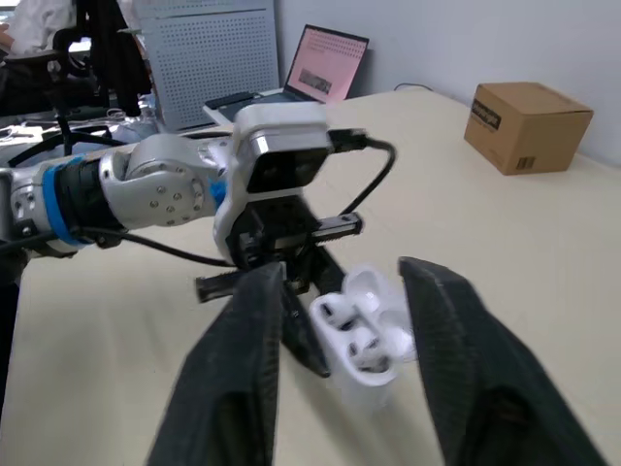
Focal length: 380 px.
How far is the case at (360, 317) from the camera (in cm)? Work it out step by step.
Real size ≈ 5.6 cm
Edge pixels: (345, 276), (389, 391)
Size in pixels = √((389 - 345)² + (391 - 276)²) = 123 px
Distance from the camera = focal length × real size / size in pixels = 380 × 5.6 / 123 = 17.3 cm
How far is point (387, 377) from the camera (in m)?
0.157
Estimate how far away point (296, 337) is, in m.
0.180
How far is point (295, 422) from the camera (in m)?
0.270
